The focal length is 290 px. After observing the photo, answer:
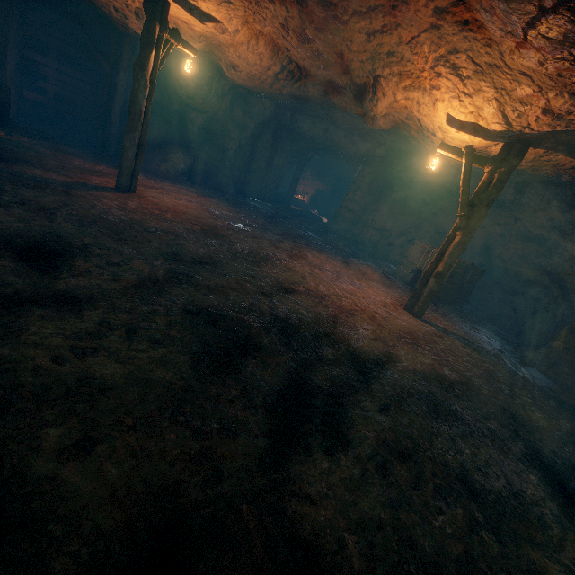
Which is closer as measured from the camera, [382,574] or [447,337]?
[382,574]

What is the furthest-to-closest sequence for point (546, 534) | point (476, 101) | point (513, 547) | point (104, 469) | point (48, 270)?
point (476, 101) → point (48, 270) → point (546, 534) → point (513, 547) → point (104, 469)

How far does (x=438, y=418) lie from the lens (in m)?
3.80

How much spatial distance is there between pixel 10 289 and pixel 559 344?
1128cm

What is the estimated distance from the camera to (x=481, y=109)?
603 centimetres

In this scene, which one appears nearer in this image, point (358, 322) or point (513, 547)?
point (513, 547)

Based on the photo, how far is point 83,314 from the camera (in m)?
3.11

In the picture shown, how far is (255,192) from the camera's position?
17.8 m

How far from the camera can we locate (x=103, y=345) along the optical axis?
9.23ft

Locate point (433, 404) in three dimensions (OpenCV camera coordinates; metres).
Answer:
(2.05, 1.64, 4.03)

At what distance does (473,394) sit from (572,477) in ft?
4.72

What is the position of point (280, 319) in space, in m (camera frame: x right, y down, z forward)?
(-0.11, 0.52, 4.71)

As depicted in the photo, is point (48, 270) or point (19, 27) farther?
point (19, 27)

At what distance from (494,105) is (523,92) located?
772mm

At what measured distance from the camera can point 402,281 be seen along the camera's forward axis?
11742 mm

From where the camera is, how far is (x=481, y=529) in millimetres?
2586

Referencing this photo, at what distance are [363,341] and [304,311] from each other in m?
1.23

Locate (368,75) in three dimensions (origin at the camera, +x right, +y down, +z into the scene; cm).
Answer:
(210, -547, 743)

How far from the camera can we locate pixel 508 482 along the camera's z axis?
3.22 meters

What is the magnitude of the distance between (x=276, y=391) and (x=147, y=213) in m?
5.95

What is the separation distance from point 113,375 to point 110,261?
8.05ft

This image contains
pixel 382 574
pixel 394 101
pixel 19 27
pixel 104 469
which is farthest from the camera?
pixel 19 27

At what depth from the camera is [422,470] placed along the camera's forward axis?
2932 mm
